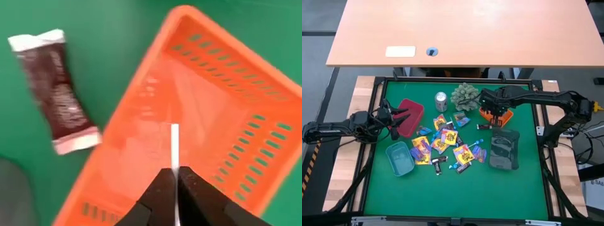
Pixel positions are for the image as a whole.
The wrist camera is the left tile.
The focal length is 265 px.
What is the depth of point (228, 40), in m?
0.14
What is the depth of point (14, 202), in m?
0.19
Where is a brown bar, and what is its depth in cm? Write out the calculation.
Position in the image: (56, 92)
Opposite edges: (35, 35), (76, 150)
Size in the image = sqrt((76 - 35)**2 + (150 - 35)**2) = 122 px
Real size ~ 7.6 cm
Depth = focal length * real size / size in the image = 265 * 7.6 / 122 = 16.5 cm
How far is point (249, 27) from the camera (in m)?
0.20
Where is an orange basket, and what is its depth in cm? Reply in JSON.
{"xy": [229, 132], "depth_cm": 21.2}
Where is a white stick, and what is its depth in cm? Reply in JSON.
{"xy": [174, 148], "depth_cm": 10.9}
